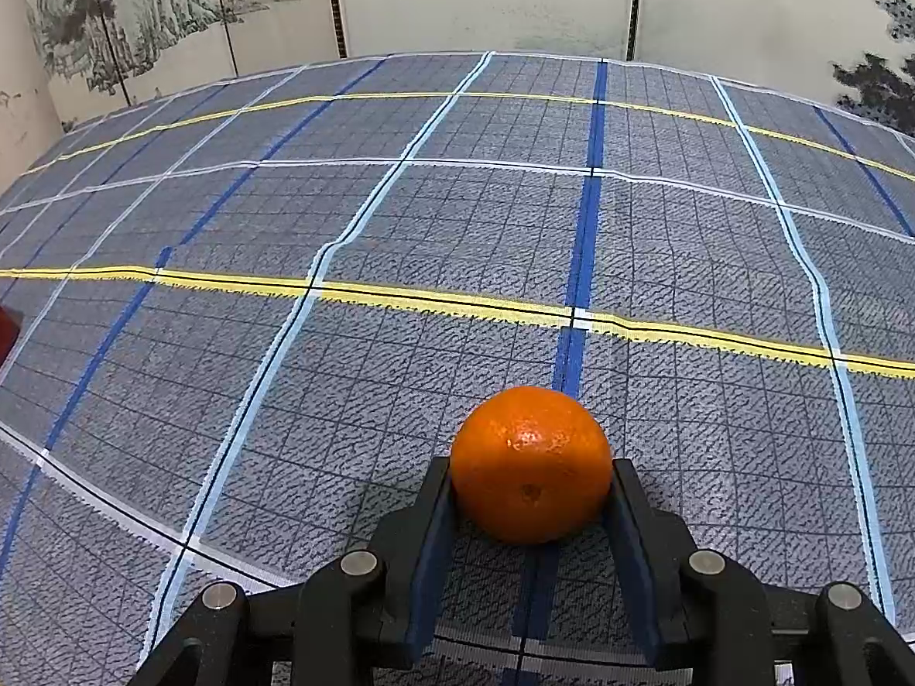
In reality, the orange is 4 centimeters wide.
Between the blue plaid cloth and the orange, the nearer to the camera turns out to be the orange.
